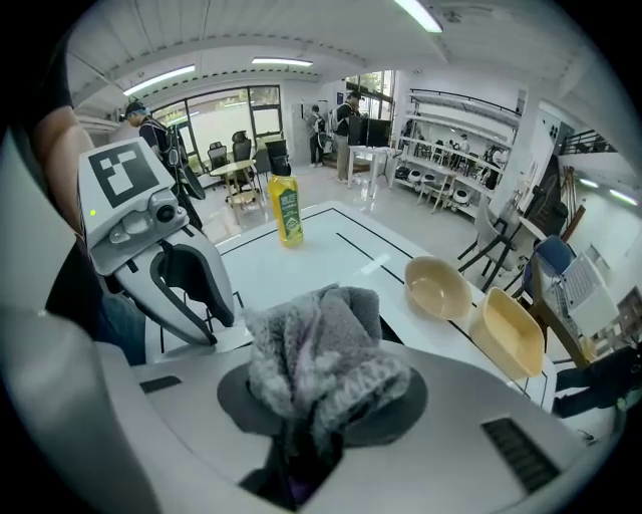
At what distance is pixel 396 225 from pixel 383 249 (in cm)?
186.8

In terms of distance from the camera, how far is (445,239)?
1708mm

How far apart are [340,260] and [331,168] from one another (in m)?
4.359

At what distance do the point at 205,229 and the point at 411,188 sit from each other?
4146 millimetres

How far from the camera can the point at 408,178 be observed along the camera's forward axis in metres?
2.709

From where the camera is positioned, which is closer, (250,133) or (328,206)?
(328,206)

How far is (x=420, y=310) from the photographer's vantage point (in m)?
0.191

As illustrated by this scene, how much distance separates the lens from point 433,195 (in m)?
2.328

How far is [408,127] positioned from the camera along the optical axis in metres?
2.337

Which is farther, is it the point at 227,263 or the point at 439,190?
the point at 439,190

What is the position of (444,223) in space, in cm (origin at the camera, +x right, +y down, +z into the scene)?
(190.9, -55.8, 197.3)

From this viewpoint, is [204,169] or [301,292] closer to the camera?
[301,292]

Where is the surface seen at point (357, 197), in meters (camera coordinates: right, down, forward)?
(0.606, -1.094, 2.542)

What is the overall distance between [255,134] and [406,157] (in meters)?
4.029

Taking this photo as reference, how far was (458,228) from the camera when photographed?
188.2cm

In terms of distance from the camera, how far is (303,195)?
2627mm

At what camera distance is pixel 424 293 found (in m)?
0.235
